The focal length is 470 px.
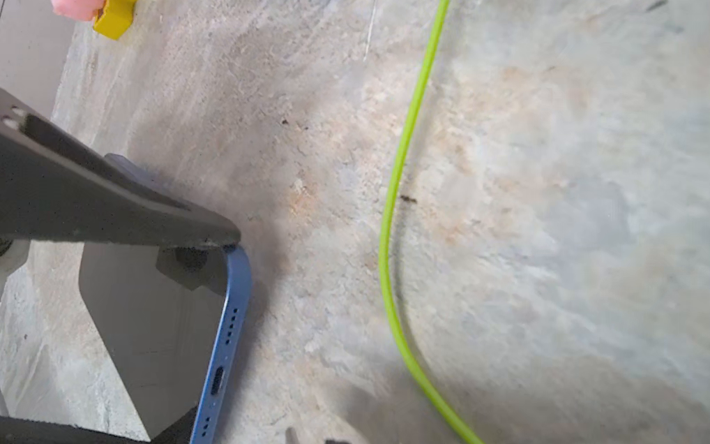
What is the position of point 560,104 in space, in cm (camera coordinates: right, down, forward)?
(4.2, -2.3, 10.1)

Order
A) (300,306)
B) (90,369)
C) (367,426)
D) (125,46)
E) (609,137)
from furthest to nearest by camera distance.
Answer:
(125,46) → (90,369) → (300,306) → (367,426) → (609,137)

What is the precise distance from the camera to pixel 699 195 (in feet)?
0.28

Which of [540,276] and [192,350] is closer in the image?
[540,276]

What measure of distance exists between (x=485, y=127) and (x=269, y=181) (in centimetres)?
7.7

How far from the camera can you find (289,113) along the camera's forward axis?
0.517ft

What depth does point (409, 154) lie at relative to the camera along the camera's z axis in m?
0.12

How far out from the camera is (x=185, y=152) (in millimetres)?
201

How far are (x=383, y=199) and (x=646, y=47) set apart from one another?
63 mm

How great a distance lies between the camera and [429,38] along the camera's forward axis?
113 millimetres

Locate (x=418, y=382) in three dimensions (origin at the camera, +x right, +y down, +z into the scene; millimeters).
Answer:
(14, 34, 111)

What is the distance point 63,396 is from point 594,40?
28.2 cm

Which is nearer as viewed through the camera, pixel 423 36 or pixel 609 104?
pixel 609 104

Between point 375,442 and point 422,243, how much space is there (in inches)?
1.81

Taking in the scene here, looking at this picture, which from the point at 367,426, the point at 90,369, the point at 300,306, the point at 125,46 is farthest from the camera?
the point at 125,46

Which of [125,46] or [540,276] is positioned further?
[125,46]

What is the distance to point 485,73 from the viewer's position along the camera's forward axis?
0.370ft

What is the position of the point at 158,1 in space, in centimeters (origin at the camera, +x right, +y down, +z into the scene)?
(-11.1, -11.6, 24.9)

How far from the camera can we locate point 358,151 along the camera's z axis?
13.5 cm

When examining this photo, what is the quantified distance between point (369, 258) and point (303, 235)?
27mm

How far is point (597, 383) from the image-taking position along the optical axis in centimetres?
9.0

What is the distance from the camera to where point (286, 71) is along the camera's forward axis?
16.2 centimetres

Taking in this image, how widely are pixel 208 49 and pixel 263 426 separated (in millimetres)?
147
